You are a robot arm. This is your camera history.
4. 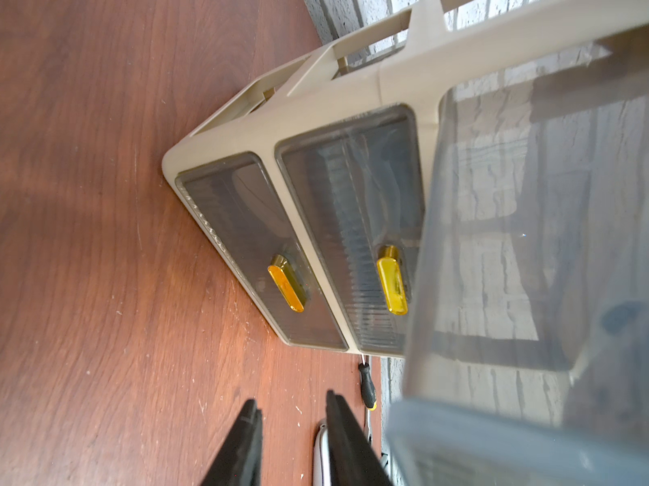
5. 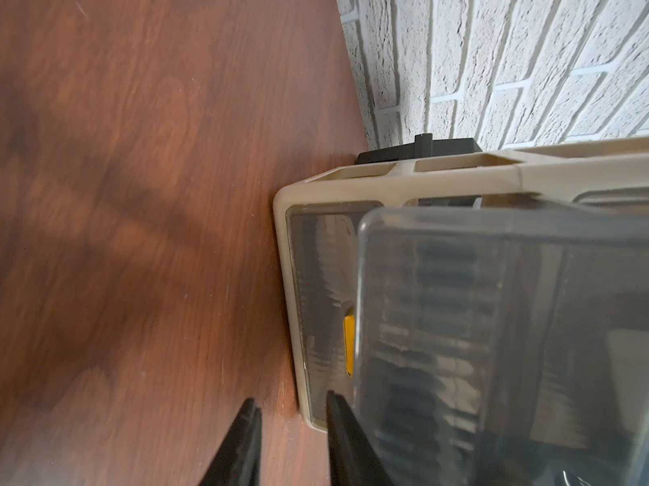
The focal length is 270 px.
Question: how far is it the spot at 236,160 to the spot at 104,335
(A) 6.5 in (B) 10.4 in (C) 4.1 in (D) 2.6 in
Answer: (C) 4.1 in

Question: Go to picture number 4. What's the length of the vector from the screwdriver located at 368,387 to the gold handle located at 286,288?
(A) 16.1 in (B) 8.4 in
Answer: (A) 16.1 in

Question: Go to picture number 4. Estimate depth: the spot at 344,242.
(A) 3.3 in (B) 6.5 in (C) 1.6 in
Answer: (B) 6.5 in

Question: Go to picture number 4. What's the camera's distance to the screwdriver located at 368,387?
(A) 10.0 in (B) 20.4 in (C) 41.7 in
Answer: (B) 20.4 in

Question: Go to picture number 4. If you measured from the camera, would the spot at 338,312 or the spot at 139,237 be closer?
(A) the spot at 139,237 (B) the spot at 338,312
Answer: (A) the spot at 139,237

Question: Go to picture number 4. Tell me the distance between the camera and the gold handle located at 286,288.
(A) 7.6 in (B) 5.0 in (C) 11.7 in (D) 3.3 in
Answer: (A) 7.6 in

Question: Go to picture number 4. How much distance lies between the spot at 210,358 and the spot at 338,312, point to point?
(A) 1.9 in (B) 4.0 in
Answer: (B) 4.0 in

